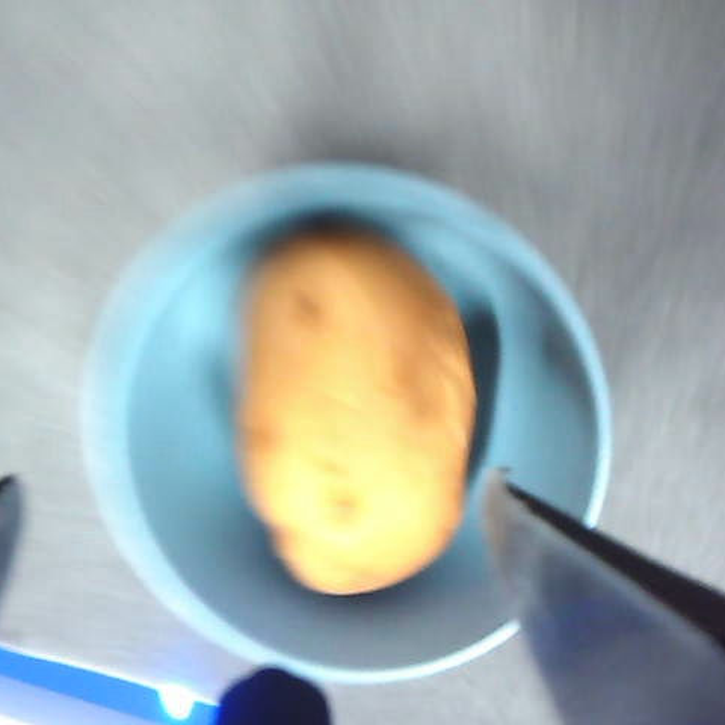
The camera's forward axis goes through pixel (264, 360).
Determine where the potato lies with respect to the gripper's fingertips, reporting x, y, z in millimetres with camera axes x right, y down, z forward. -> (22, -21, 21)
